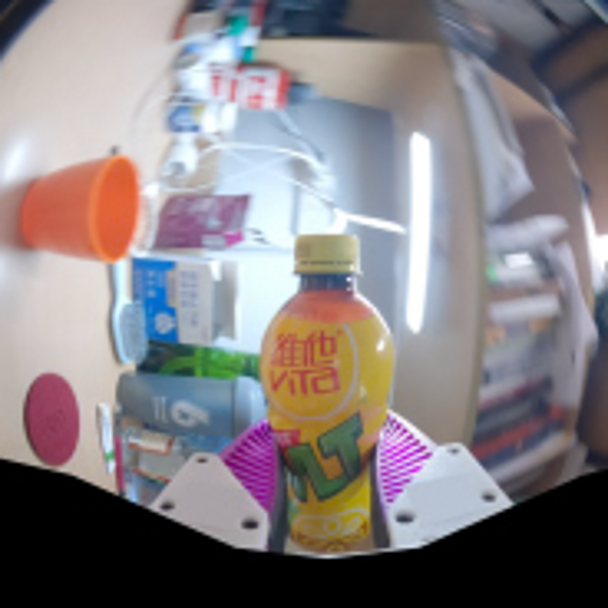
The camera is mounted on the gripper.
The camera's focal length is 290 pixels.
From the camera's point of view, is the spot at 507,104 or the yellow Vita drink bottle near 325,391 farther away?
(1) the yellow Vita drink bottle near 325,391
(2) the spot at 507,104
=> 2
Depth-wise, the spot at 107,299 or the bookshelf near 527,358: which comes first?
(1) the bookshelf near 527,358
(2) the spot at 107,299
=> 2
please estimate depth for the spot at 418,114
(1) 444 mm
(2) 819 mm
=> 1
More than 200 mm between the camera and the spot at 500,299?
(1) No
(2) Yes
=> 2
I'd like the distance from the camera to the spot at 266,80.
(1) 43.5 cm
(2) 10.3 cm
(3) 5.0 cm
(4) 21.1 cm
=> 1
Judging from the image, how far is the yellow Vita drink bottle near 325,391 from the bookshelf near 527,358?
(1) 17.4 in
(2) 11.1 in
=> 1
